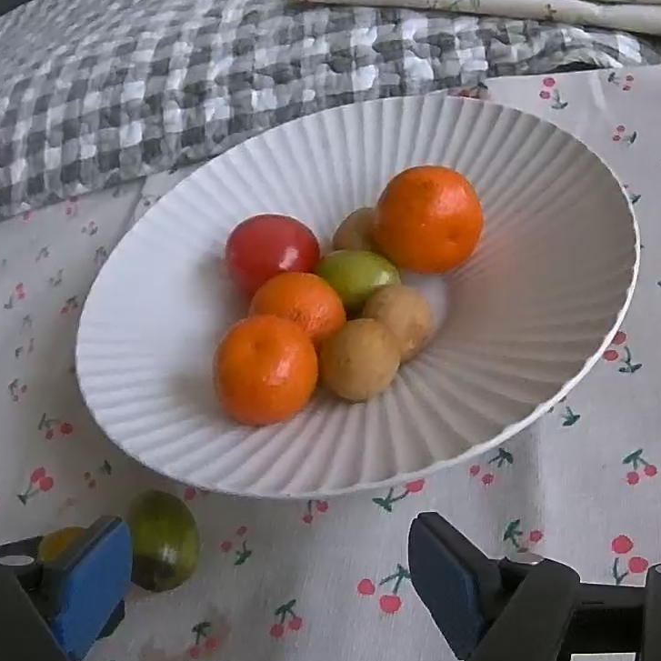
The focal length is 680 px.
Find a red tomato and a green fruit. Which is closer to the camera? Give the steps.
Red tomato: at (271, 253), depth ~ 26.3 cm
Green fruit: at (164, 539), depth ~ 20.9 cm
Compare the depths: 20.9 < 26.3
Answer: green fruit
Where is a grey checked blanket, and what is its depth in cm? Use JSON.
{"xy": [135, 83], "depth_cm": 41.6}
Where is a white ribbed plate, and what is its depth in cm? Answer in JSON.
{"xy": [544, 174], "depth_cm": 24.5}
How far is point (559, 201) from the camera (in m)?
0.234
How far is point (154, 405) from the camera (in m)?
0.234
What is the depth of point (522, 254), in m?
0.238
